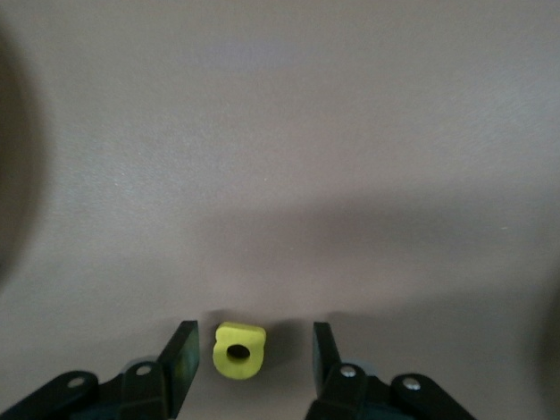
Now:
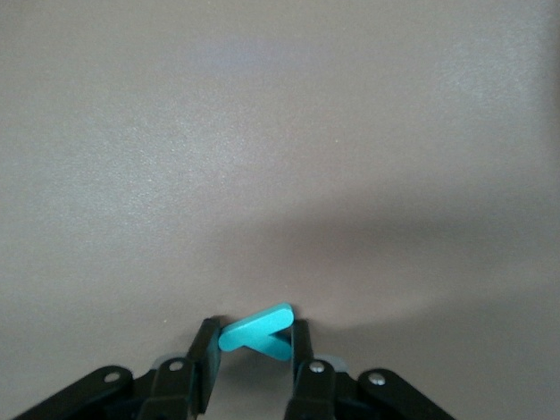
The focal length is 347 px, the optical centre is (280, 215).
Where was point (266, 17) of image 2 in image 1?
[295, 265]
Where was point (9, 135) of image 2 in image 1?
[47, 334]
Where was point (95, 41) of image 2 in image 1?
[136, 262]
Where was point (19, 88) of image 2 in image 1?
[61, 293]
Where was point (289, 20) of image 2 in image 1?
[316, 270]
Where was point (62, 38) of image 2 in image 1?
[106, 256]
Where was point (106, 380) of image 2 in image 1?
on the gripper
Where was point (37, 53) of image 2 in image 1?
[81, 265]
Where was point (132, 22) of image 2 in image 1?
[172, 251]
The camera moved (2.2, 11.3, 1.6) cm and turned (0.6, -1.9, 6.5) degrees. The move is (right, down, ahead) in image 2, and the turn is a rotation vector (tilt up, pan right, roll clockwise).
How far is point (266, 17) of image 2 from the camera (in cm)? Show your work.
In image 1: (295, 265)
Lens distortion: small
Corrected for the turn = (295, 265) rotated by (-0.6, 1.9, -6.5) degrees = (312, 266)
Disparity in y = 266 - 17 = 249 px
Pixels from centre = 266 - 215 = 51 px
Depth = (focal length * move down - pixels from centre * move ahead) / disparity = (347 * 11.3 - 51 * 1.6) / 249 = (3921.1 - 81.6) / 249 = 3839.5 / 249 = 15.4 cm
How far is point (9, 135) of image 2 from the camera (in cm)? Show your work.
In image 1: (47, 334)
Lens distortion: small
Corrected for the turn = (47, 334) rotated by (-0.6, 1.9, -6.5) degrees = (77, 360)
Disparity in y = 360 - 135 = 225 px
Pixels from centre = 360 - 215 = 145 px
Depth = (focal length * move down - pixels from centre * move ahead) / disparity = (347 * 11.3 - 145 * 1.6) / 225 = (3921.1 - 232) / 225 = 3689.1 / 225 = 16.4 cm
